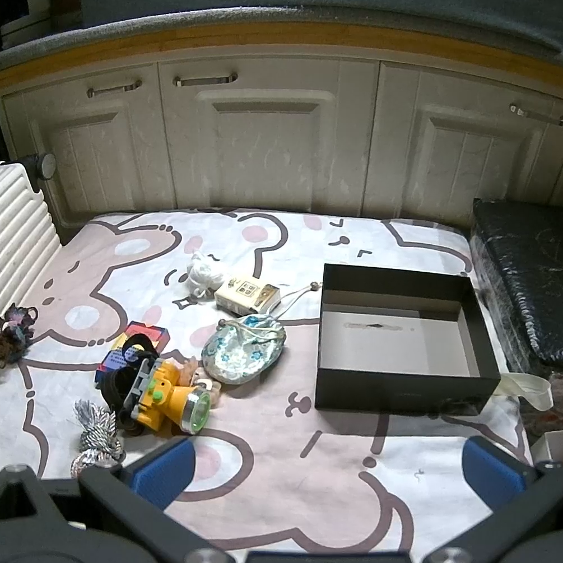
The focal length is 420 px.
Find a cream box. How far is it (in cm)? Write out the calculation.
Position in the image: (248, 293)
Endpoints: (214, 298), (279, 291)
Size in the image = sqrt((279 - 214)**2 + (298 - 291)**2) = 65 px
Real size ~ 8.0 cm
Depth = focal length * real size / size in the image = 420 * 8.0 / 65 = 51.7 cm
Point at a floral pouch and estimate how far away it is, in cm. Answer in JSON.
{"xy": [242, 352], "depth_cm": 43.1}
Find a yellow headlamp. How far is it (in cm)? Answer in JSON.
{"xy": [167, 391], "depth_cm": 35.1}
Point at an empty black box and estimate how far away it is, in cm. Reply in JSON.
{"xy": [399, 338], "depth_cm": 48.9}
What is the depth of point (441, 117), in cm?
53.4
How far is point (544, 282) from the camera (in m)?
0.481
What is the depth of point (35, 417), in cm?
36.0
